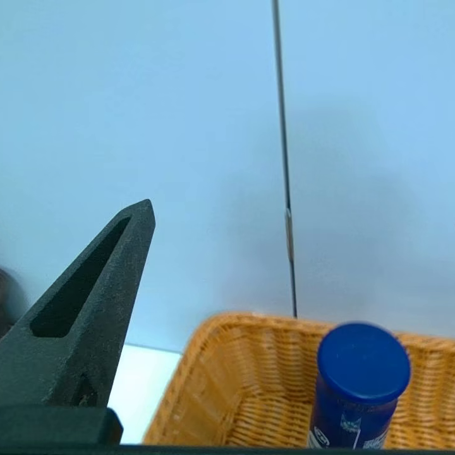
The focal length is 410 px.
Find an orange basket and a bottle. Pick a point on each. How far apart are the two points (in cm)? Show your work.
Orange basket: at (239, 394), depth ≈ 40.1 cm
Bottle: at (363, 359), depth ≈ 22.7 cm
Offset in the image plane ≈ 12.1 cm
Depth offset = 40.1 − 22.7 = 17.4 cm
Straight-line distance = √(offset in the image plane² + depth offset²) = √(12.1² + 17.4²) = 21.2 cm
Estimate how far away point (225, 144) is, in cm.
29.9
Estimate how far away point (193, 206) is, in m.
0.341
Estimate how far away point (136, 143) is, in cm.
31.5
